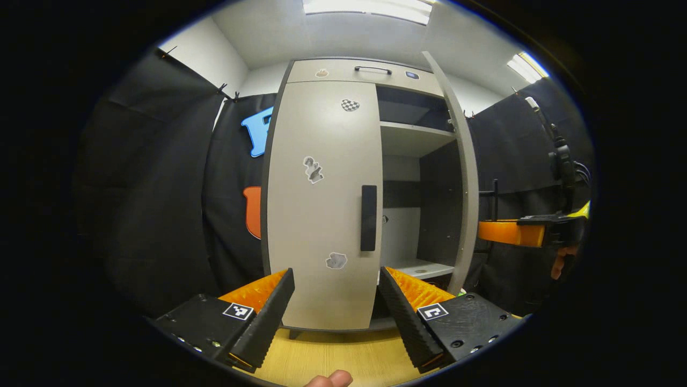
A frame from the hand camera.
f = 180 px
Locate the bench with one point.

Not in frame

